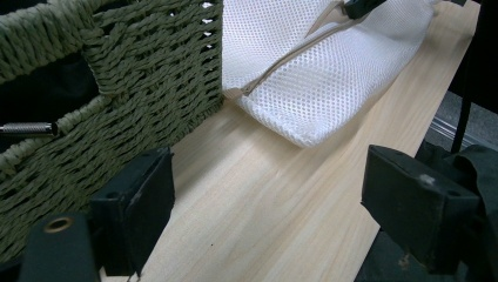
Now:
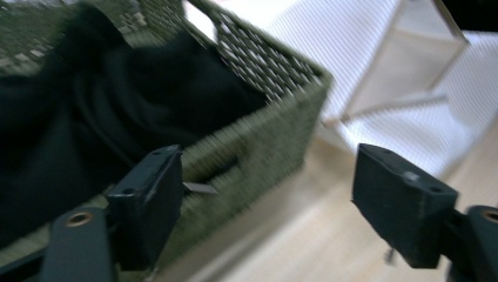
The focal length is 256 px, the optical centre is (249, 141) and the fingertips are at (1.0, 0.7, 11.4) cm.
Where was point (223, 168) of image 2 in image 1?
[77, 99]
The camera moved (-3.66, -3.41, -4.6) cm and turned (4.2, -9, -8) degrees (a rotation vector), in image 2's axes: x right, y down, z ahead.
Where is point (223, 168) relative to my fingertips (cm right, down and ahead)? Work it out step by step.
Same point in image 1: (77, 99)
Lens distortion: small
With the camera's turn undone = (77, 99) rotated by (-4.2, 9, 8) degrees = (137, 102)
Disparity in x = 137 − 223 = -86 px
Pixels from centre = 137 − 249 = -112 px
Depth = (focal length × move right − pixels from centre × move ahead) / disparity = (256 × (-3.66) − (-112) × (-4.6)) / (-86) = (-936.96 − 515.2) / (-86) = -1452.16 / (-86) = 16.9 cm
Right of the camera = (x − centre x) × depth / focal length = (223 − 249) × 16.9 / 256 = -1.7 cm
Down from the camera = (y − centre y) × depth / focal length = (168 − 141) × 16.9 / 256 = 1.8 cm
From the fingertips = (right, down, depth) − fingertips = (-1.7, 1.8, 16.9) − (1.0, 0.7, 11.4) = (-2.7, 1.1, 5.5) cm
Is that point where the fingertips would close? no
